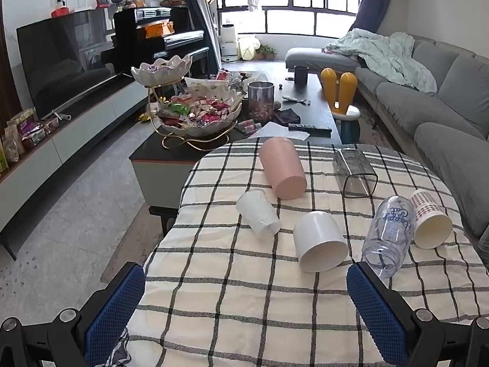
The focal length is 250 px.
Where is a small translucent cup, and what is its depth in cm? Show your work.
Pixel: (259, 213)
Opposite edges: (244, 192), (273, 237)
Size in pixels = sqrt((273 - 244)^2 + (237 - 192)^2) = 54 px
Actual size: about 8.2 cm
Depth = focal length * actual size / size in pixels = 250 * 8.2 / 54 = 38.0 cm
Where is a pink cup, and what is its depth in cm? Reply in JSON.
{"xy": [282, 167], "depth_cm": 41.2}
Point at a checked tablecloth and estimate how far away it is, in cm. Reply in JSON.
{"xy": [249, 322], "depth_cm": 26.8}
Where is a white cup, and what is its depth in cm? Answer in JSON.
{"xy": [318, 241], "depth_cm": 28.4}
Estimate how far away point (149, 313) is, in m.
0.274
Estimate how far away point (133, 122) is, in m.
2.009
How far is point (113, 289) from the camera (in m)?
0.078
